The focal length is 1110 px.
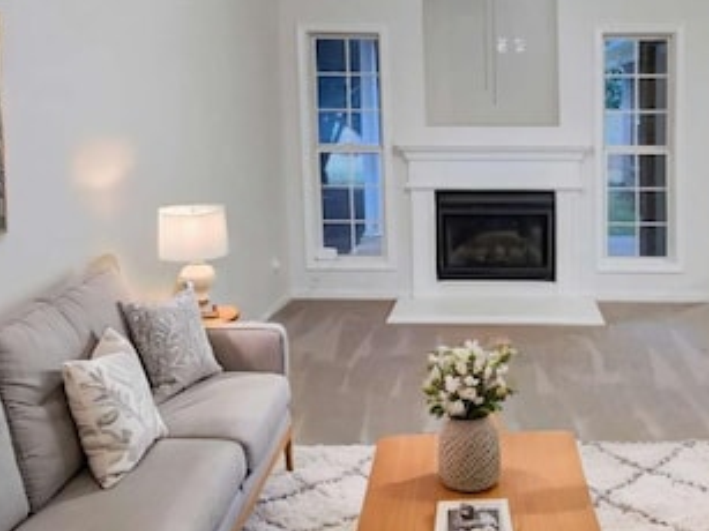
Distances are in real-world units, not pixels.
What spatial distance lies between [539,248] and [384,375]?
8.08 ft

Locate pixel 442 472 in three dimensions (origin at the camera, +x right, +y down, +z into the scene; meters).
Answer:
(0.26, 0.61, 3.24)

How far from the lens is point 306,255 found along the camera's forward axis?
8392 millimetres

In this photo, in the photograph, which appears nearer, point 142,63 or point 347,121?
point 142,63

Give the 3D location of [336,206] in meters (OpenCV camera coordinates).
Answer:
(-0.13, -0.44, 8.43)

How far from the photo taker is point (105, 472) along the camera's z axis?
10.9ft

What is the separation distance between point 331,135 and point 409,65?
79cm

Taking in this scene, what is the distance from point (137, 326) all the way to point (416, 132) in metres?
4.36

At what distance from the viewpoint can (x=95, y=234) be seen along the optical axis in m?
4.60

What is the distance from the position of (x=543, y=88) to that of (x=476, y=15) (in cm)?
72

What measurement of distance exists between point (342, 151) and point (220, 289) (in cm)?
224

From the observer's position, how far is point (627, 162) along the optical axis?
8114 mm

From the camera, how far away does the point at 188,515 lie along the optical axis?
3.08m

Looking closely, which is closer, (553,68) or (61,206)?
(61,206)

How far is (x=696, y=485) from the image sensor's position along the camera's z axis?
4160mm

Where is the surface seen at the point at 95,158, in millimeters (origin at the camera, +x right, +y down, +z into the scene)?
(-1010, -424, 4583)

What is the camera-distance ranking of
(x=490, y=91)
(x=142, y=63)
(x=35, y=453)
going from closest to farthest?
(x=35, y=453)
(x=142, y=63)
(x=490, y=91)

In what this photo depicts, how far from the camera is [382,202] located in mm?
8283

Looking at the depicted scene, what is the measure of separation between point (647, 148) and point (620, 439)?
3.77m

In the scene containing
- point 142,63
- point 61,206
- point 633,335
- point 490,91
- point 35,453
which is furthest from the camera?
point 490,91

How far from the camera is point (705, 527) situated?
3761 mm

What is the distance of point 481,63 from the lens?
8.10 m

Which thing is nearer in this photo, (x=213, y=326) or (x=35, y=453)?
(x=35, y=453)
